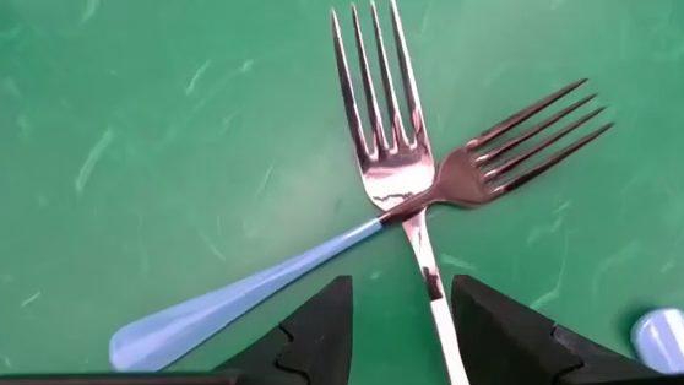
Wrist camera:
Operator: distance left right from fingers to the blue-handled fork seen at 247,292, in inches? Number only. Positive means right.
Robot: -2.0
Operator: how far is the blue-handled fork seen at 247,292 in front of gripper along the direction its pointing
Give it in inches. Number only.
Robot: 0.9
